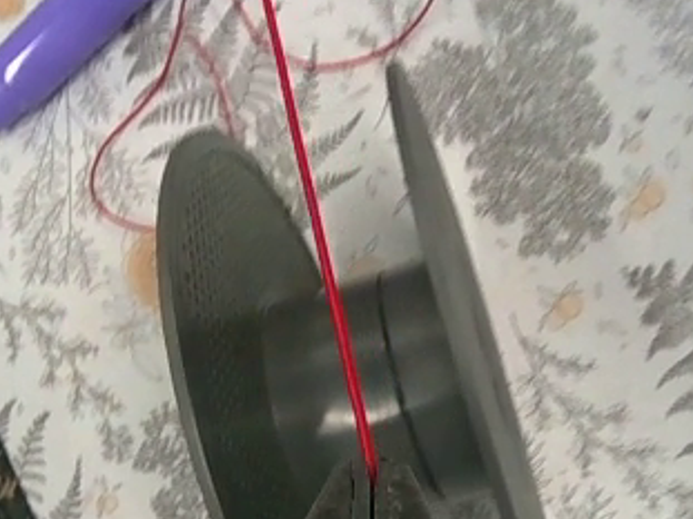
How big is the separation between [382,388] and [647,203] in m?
0.187

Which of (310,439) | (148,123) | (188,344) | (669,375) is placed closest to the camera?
(188,344)

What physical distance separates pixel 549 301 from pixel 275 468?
0.184 metres

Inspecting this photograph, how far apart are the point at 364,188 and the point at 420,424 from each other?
182 millimetres

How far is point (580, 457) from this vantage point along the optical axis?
363 millimetres

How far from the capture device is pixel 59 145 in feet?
1.510

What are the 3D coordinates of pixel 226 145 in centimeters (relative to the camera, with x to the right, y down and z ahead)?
(-3.7, -3.4, 28.0)

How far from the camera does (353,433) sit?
25.8 cm

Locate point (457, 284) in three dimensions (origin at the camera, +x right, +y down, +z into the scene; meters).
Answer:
(0.027, 0.006, 0.212)

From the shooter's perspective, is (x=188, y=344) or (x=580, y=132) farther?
(x=580, y=132)

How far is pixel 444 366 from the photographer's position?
0.249 meters

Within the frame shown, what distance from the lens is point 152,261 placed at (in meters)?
0.433

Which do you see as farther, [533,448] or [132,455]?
[132,455]

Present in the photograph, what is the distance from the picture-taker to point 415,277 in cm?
26.5

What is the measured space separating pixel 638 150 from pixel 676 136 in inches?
0.67

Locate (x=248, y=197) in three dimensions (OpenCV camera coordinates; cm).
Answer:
(-3.1, -1.9, 28.7)

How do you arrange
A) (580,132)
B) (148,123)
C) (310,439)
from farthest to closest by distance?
(148,123) > (580,132) > (310,439)

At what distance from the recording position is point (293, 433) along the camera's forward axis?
0.254 meters

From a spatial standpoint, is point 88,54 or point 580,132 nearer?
point 580,132

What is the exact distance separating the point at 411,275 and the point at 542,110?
16.9 centimetres

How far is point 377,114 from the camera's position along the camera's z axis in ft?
1.384

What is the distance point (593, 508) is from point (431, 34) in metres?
0.229

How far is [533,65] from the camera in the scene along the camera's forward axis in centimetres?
40.9
